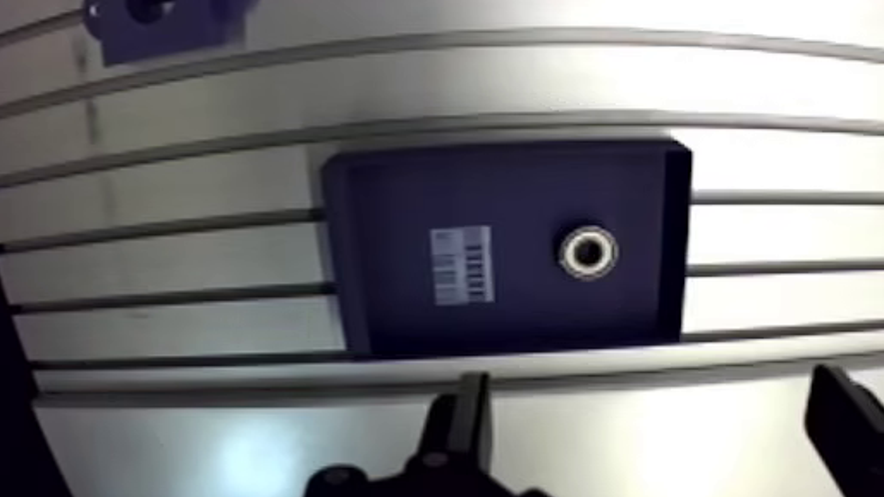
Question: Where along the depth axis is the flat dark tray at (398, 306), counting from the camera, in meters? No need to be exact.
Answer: 0.41

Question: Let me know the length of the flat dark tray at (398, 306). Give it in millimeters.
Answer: 210

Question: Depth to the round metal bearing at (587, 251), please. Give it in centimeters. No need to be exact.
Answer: 40

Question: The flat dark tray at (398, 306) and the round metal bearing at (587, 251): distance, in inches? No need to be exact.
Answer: 5

